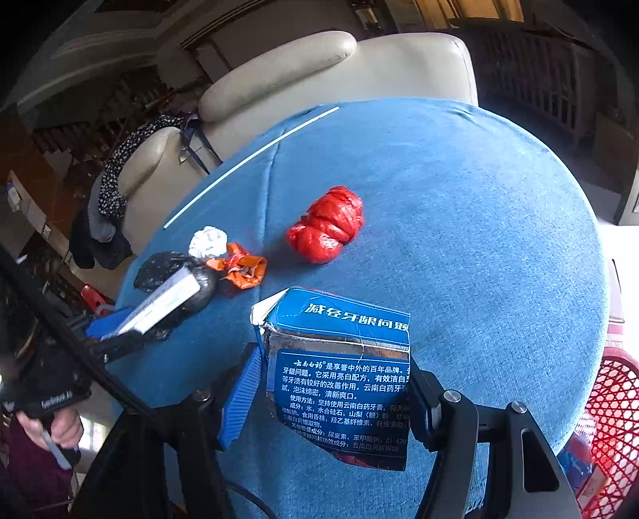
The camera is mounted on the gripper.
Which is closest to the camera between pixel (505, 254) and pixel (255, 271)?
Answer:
Pixel (505, 254)
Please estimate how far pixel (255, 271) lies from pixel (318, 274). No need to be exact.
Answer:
Approx. 7 cm
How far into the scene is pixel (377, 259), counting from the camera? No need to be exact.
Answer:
Approx. 20 cm
